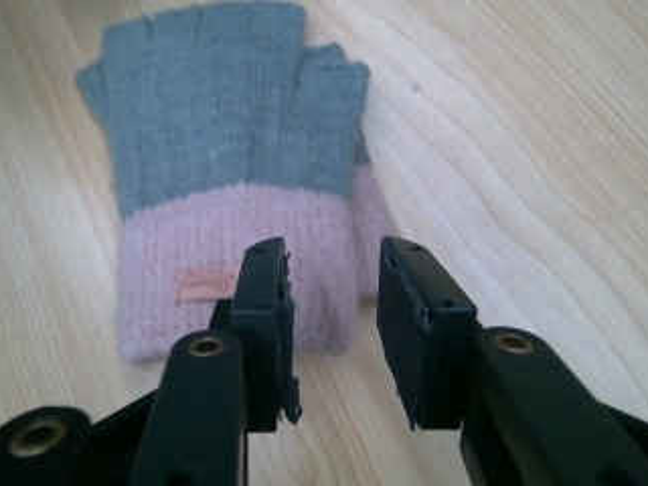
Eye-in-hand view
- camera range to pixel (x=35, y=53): 20 centimeters
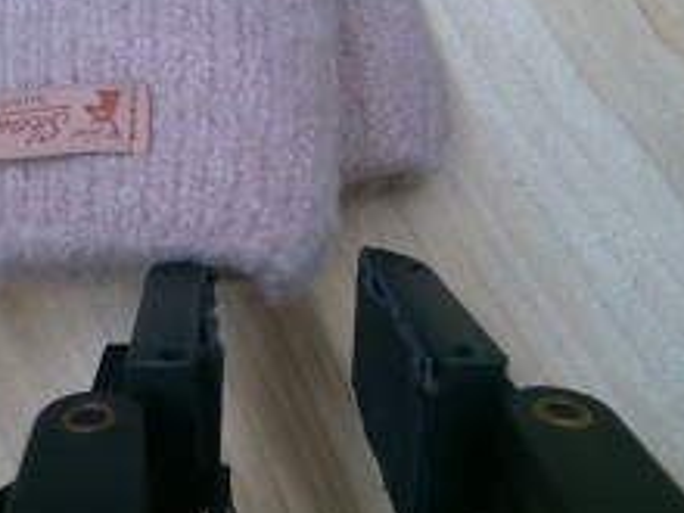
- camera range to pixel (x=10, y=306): 12 centimeters
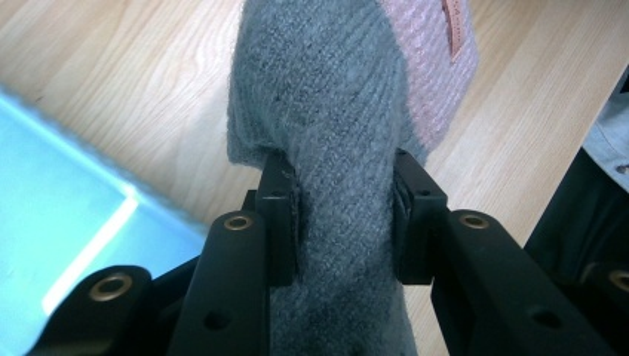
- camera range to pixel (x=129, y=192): 23 centimeters
